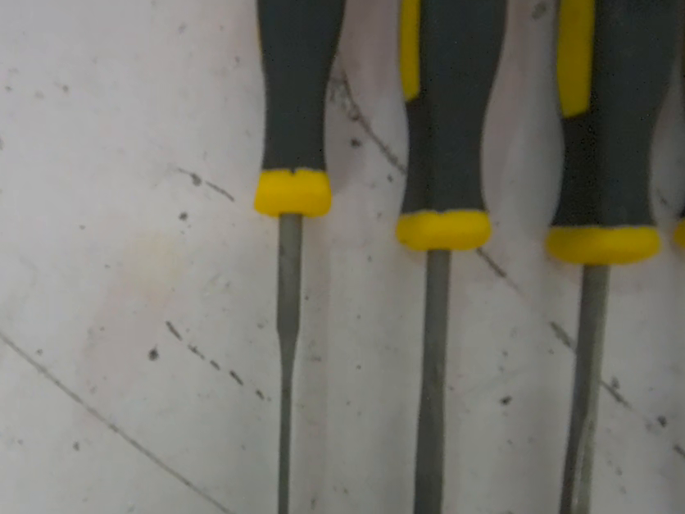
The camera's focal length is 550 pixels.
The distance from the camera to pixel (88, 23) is 9.5 centimetres.
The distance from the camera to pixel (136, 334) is 9.5 centimetres.
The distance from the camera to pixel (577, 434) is 10.2 centimetres.
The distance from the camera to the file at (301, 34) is 8.6 centimetres.
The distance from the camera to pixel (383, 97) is 10.4 centimetres.
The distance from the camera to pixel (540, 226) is 10.8 centimetres.
